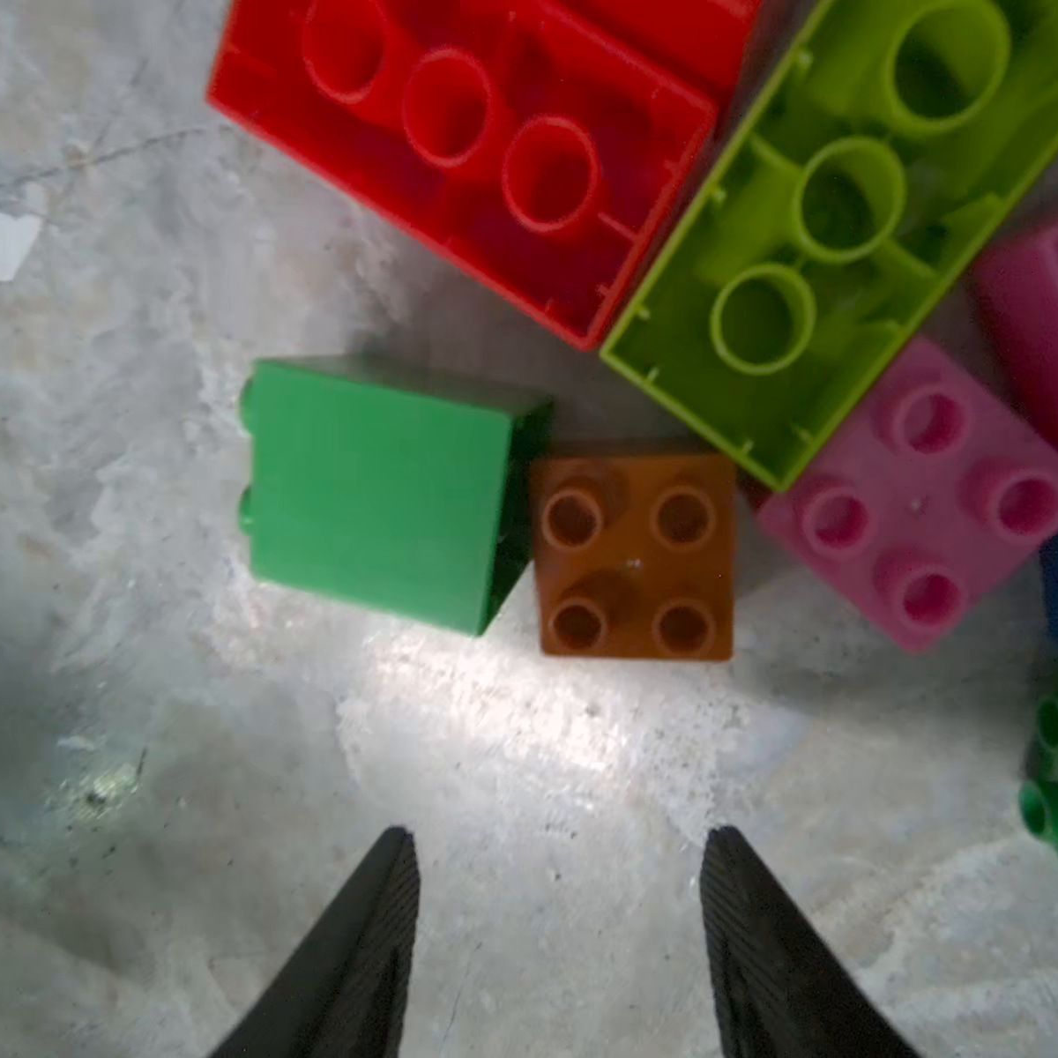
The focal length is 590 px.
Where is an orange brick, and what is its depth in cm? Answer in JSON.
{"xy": [637, 554], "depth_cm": 9.3}
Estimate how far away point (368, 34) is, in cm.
8.1
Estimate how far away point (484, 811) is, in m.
0.14
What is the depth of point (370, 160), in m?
0.09
